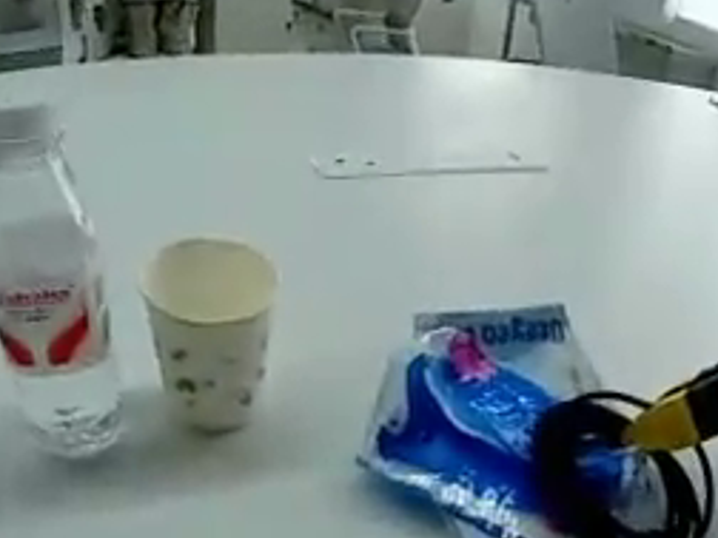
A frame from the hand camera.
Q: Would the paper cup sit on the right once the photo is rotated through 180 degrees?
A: yes
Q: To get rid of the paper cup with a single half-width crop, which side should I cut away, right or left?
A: left
